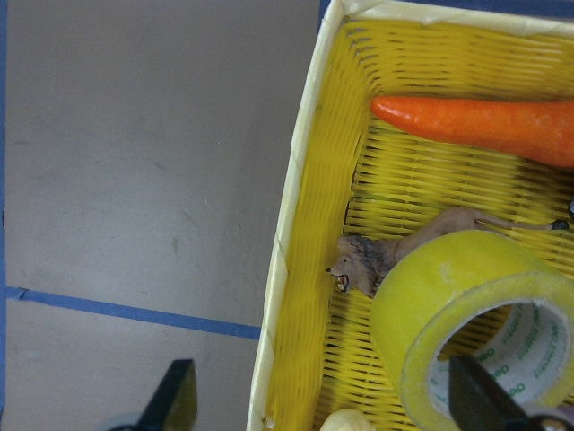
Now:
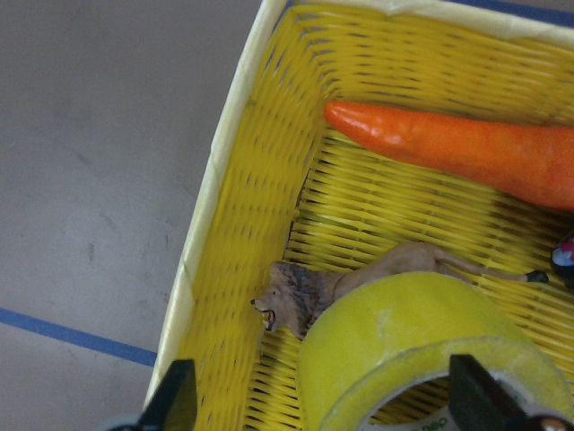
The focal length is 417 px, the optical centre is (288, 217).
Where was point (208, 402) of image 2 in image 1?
[298, 358]
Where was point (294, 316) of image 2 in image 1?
[365, 277]
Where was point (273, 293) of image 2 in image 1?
[345, 261]
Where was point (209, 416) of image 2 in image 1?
[300, 366]
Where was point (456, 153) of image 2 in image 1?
[486, 131]
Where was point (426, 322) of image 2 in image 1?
[480, 267]
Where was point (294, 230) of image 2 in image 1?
[350, 208]
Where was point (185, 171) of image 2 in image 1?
[250, 167]
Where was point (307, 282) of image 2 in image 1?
[372, 249]
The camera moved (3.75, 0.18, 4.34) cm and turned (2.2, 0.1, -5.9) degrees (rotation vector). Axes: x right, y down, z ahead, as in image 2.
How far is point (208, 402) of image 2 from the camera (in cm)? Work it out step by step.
Same point in image 1: (298, 358)
Lens distortion: small
Corrected for the turn = (298, 358) rotated by (-2.2, -0.1, 5.9) degrees = (282, 376)
Disparity in x = 282 - 208 = 74 px
Pixels from centre = 282 - 288 = -6 px
Depth = (focal length * move right - pixels from centre * move ahead) / disparity = (417 * 3.75 - (-6) * 4.34) / 74 = (1563.75 - (-26.04)) / 74 = 1589.79 / 74 = 21.5 cm
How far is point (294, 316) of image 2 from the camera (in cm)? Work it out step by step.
Same point in image 1: (365, 277)
Lens distortion: small
Corrected for the turn = (365, 277) rotated by (-2.2, -0.1, 5.9) degrees = (357, 301)
Disparity in x = 357 - 294 = 63 px
Pixels from centre = 357 - 288 = 69 px
Depth = (focal length * move right - pixels from centre * move ahead) / disparity = (417 * 3.75 - 69 * 4.34) / 63 = (1563.75 - 299.46) / 63 = 1264.29 / 63 = 20.1 cm
